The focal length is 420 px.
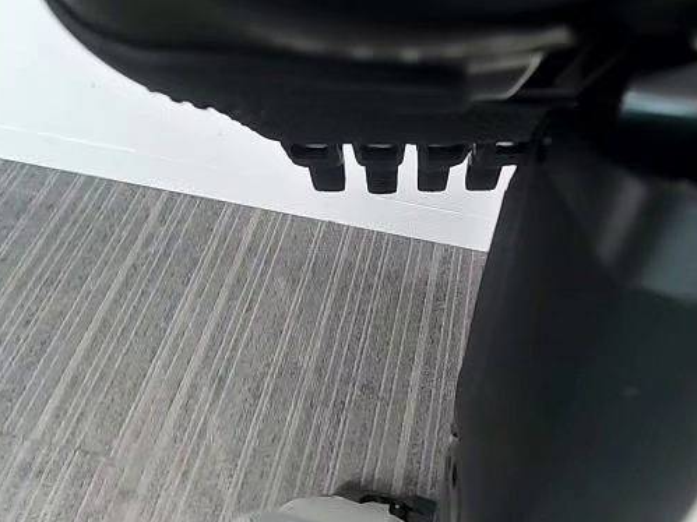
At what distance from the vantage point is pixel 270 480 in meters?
0.560

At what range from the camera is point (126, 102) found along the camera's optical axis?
623 millimetres

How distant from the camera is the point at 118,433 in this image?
0.600 metres

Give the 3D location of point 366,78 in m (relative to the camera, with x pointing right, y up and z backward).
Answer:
(0.002, 0.022, -0.051)

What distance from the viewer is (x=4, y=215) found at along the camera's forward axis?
781 millimetres

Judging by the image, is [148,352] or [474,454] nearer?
[474,454]

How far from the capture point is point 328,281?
0.689m

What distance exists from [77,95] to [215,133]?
0.201 meters

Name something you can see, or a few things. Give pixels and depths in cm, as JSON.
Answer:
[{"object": "floor", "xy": [137, 328], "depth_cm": 66.8}]

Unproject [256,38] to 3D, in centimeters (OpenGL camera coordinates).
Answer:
(-1.0, 2.5, -4.9)

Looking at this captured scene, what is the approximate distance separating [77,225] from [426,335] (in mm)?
618

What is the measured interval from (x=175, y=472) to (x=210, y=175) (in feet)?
1.459

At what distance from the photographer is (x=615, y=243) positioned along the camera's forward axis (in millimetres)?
42

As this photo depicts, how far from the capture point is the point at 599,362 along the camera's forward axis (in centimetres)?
4.6

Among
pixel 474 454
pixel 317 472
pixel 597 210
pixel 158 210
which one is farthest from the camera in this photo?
pixel 158 210

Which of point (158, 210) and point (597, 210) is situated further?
point (158, 210)

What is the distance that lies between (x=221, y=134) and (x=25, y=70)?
27.1cm

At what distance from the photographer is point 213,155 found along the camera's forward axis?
67.1cm
